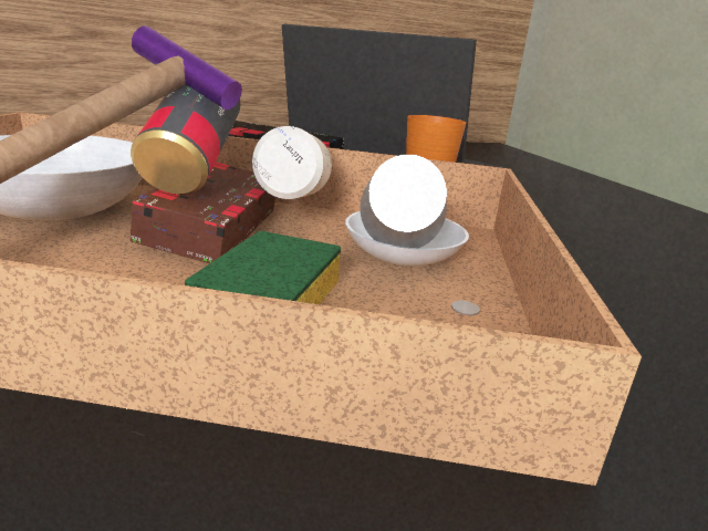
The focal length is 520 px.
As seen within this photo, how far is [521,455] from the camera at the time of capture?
258 millimetres

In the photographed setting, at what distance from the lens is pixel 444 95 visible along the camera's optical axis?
70.9 cm

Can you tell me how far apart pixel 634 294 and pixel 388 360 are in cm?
34.0

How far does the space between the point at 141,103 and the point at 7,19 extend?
646 millimetres

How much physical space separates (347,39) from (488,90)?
0.556 metres

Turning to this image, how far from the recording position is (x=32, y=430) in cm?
25.9

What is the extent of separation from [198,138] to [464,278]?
10.31 inches

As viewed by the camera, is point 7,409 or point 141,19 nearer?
point 7,409

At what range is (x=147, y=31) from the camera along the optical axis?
475 millimetres

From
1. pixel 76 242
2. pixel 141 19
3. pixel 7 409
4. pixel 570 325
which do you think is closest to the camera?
pixel 7 409

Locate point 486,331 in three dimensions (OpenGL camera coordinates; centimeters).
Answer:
(6.0, -3.0, -23.9)

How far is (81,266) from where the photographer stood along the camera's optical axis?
428 millimetres

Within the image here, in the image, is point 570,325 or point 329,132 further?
point 329,132

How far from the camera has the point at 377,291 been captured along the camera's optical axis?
43.5 centimetres

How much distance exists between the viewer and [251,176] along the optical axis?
57.8cm

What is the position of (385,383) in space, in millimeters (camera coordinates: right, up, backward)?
(15, -57, -253)

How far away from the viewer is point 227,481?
24.1 cm

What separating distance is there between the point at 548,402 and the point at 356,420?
92 millimetres

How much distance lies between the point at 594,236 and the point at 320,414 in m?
0.502

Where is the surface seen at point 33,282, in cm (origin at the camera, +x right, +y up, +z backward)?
(-15.7, -0.8, -25.7)

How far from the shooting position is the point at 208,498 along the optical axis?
231 mm

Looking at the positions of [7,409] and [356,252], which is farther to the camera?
[356,252]

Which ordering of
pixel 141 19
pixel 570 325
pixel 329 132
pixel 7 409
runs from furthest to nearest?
1. pixel 141 19
2. pixel 329 132
3. pixel 570 325
4. pixel 7 409
